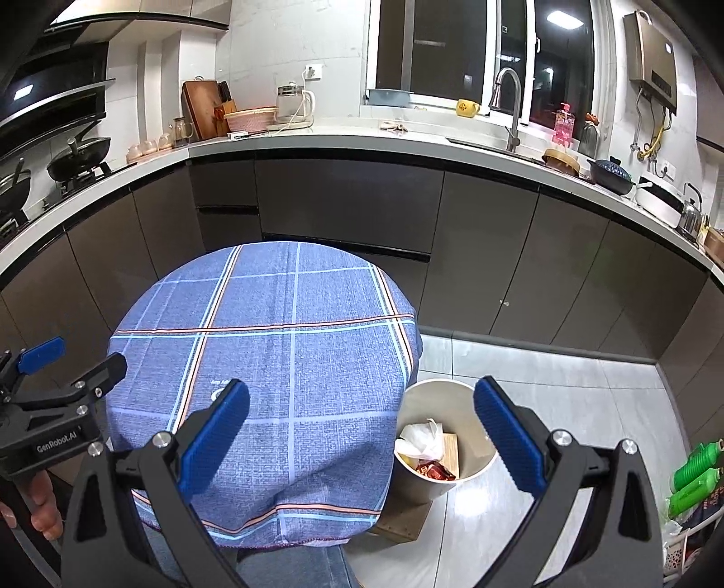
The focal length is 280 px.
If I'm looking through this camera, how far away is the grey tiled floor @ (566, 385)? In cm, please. approx. 96.6 cm
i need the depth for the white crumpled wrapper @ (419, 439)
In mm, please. approx. 471 mm
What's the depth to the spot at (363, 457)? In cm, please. approx. 28.7 cm
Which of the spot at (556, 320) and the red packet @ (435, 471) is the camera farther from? the spot at (556, 320)
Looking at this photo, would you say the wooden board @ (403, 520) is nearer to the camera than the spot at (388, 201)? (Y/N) Y
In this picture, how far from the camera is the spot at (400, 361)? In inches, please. approx. 14.8 in
